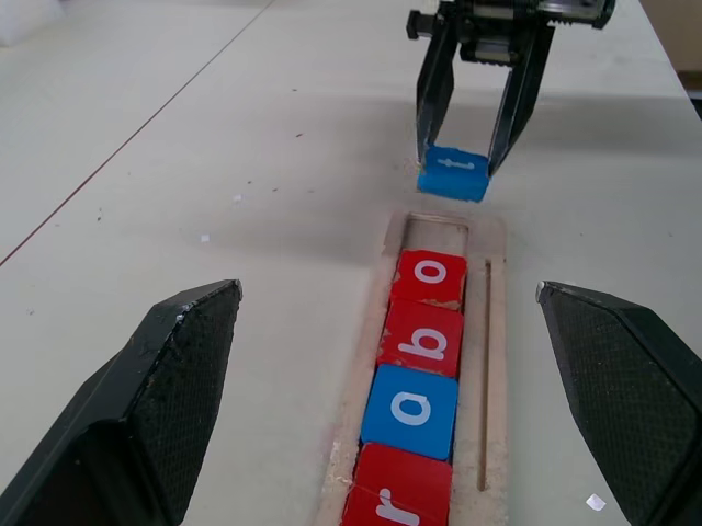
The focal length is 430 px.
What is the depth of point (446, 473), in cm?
14.2
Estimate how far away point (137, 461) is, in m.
0.060
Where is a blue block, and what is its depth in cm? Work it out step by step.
Pixel: (410, 411)
Opposite edges: (368, 402), (453, 420)
Apparent span = √((453 − 368)² + (420 − 402)²) = 87 px
Real span ≈ 3.1 cm
Depth = focal length × real span ÷ apparent span = 430 × 3.1 ÷ 87 = 15.3 cm
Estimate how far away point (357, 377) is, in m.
0.168
